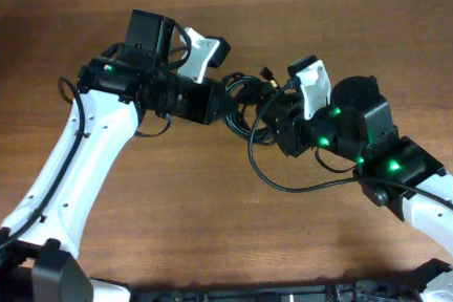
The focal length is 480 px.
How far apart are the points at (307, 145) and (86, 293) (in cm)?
36.5
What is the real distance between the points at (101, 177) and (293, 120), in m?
0.276
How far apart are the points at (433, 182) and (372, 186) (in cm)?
6.9
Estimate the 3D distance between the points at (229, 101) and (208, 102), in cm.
8.5
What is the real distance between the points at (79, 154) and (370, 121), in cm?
32.5
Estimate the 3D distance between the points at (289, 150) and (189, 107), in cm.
15.6
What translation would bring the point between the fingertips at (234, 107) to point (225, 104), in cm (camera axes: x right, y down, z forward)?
-1.3, -0.5, -0.7
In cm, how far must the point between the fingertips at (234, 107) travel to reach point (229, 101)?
2.6
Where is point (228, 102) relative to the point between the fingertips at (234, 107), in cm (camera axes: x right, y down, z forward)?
-0.9, -0.8, -2.3
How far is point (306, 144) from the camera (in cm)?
69.8
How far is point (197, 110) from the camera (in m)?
0.681
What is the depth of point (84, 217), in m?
0.471
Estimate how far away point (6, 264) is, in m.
0.463
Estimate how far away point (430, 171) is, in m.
0.554
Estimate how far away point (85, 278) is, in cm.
45.4
